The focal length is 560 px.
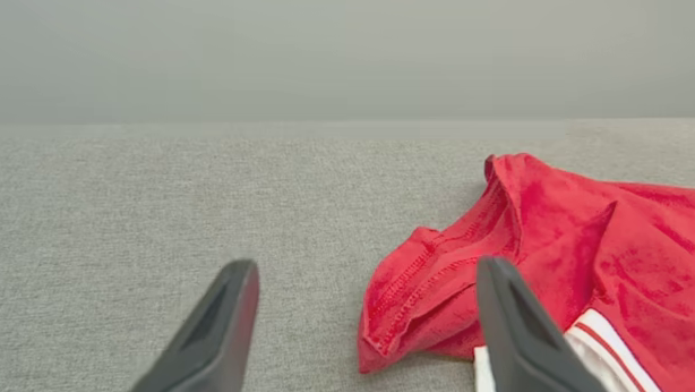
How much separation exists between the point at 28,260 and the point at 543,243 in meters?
0.262

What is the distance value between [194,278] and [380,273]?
9.3 centimetres

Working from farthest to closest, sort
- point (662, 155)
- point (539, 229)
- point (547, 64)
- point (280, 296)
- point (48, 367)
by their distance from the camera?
point (547, 64), point (662, 155), point (539, 229), point (280, 296), point (48, 367)

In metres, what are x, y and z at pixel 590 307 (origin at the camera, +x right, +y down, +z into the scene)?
(0.109, 0.050, 0.244)

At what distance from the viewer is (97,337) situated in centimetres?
23.6

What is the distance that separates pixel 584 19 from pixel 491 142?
1.092ft

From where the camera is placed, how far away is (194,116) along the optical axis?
0.687 metres

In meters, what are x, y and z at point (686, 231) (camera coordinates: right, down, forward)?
(0.191, 0.020, 0.307)

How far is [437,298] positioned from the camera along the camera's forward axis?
8.96 inches

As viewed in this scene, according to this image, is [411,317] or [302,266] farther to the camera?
[302,266]

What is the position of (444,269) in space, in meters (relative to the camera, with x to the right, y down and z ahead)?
(0.044, 0.033, 0.249)

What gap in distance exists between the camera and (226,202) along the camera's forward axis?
331 millimetres

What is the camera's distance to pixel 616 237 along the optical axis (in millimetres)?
274

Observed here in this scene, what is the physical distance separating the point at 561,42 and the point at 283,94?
0.346 metres

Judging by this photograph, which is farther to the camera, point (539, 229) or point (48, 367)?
point (539, 229)

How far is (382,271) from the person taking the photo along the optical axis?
267 mm

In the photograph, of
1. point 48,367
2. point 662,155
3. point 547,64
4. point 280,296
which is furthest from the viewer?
point 547,64

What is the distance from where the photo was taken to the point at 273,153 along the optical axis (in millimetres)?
396

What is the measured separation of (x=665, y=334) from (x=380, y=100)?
51.1cm

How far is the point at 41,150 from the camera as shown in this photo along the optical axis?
1.262 ft

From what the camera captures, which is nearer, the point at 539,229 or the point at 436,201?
the point at 539,229

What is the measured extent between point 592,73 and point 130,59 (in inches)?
22.27

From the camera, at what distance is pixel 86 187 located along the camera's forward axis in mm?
335
